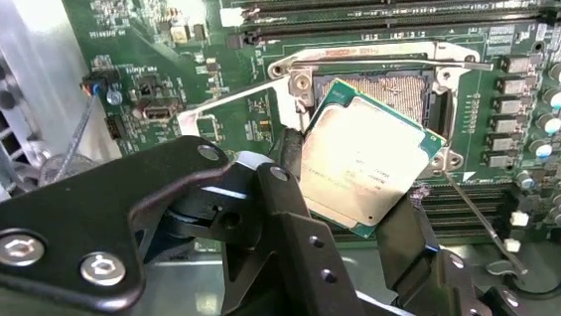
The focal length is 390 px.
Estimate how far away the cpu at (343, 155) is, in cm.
14.6
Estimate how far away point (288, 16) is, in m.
0.177
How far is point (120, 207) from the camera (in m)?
0.074
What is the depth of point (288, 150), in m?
0.134
